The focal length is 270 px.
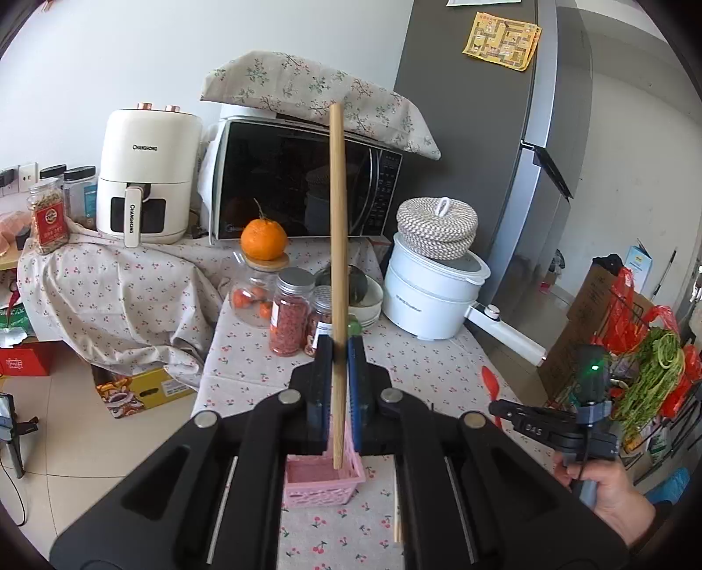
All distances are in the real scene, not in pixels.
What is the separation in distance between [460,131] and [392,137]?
26.8 cm

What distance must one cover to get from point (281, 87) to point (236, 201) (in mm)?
238

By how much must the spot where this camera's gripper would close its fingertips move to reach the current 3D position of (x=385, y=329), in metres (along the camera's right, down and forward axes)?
(0.102, 0.083, 0.444)

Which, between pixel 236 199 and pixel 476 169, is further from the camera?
pixel 476 169

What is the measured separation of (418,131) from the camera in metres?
0.591

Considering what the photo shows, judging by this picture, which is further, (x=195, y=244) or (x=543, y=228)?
(x=543, y=228)

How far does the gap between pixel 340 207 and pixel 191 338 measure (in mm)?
581

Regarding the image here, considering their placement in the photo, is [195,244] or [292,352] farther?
[195,244]

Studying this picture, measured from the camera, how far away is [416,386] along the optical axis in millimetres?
443

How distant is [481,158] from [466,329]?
1.550 feet

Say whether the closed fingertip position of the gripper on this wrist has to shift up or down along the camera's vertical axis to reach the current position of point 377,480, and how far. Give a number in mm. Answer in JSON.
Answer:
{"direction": "down", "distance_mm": 229}

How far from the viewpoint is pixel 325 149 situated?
0.537 meters

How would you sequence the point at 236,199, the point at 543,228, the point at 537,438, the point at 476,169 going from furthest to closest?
the point at 543,228, the point at 476,169, the point at 236,199, the point at 537,438

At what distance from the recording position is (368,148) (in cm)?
58.5

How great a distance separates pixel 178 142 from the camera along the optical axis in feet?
1.385

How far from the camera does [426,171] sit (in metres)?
0.786

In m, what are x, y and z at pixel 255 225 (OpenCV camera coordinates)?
(-0.142, -0.085, 0.437)

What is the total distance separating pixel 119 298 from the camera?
41.7 centimetres

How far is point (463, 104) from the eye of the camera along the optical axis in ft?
2.051

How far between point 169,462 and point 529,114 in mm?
829

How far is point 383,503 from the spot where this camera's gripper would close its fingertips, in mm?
274

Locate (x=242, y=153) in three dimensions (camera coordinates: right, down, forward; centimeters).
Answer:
(-18.0, -22.8, 44.5)

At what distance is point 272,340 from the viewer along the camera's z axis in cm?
43.4

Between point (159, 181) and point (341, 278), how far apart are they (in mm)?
508

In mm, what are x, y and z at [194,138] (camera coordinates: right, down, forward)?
(-311, -294, 466)

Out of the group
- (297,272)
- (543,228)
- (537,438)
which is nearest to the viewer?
(537,438)

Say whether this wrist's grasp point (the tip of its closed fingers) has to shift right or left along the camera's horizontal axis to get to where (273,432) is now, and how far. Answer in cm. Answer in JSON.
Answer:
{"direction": "left", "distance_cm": 1.7}
